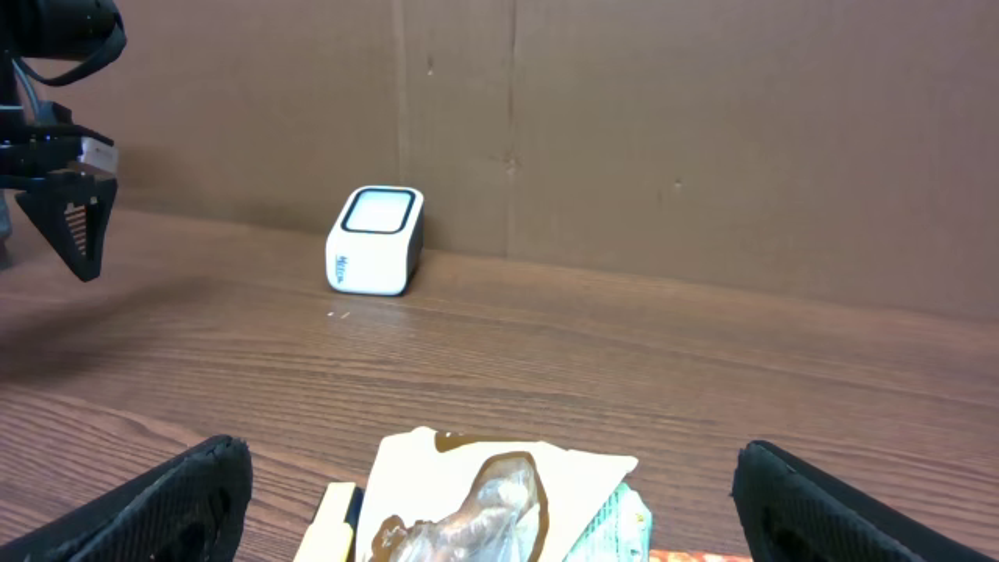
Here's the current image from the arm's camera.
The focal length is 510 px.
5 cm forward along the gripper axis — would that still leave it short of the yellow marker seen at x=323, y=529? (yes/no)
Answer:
yes
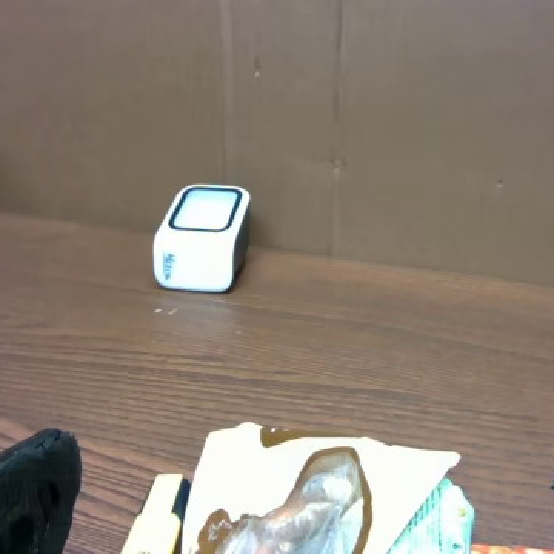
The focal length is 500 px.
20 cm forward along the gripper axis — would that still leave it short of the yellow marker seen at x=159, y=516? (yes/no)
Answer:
no
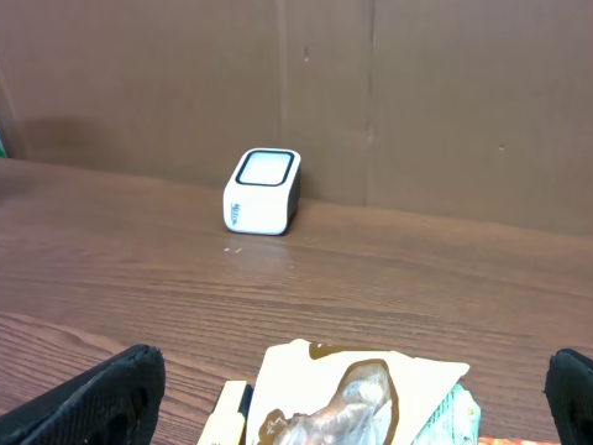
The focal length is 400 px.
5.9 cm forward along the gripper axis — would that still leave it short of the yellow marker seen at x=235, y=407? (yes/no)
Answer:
yes
